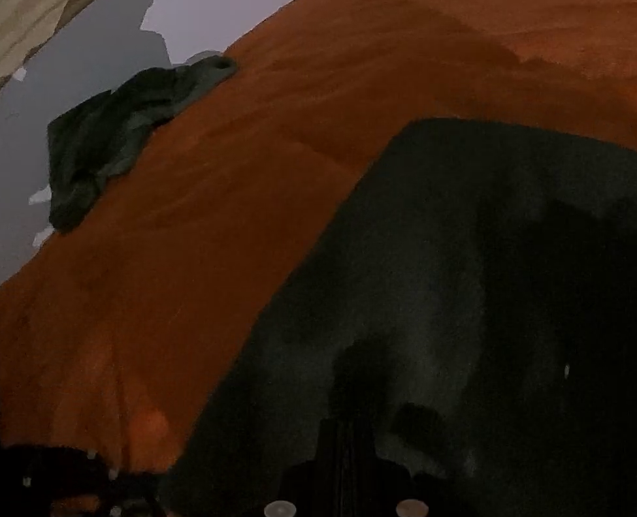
- What's the camera's distance to point <485, 250>?
- 174 mm
- Compute the depth of point <202, 296> in camera coordinates.
- 320 mm
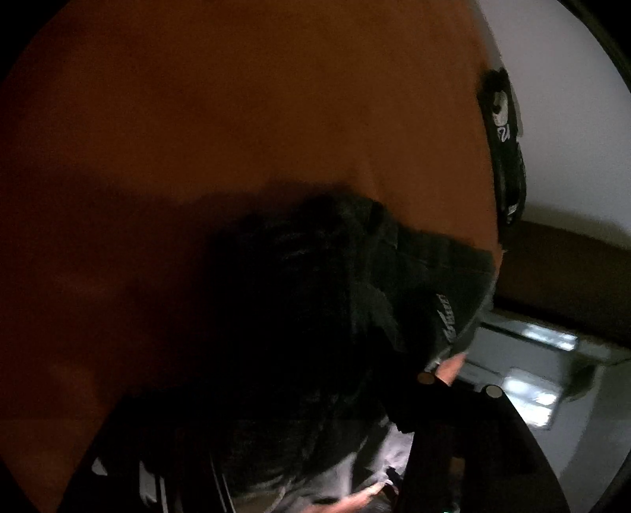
- What's the camera's distance to point <466, 191>?
- 264 mm
- Compute the depth of point <469, 378> in camera coordinates.
- 2304 mm
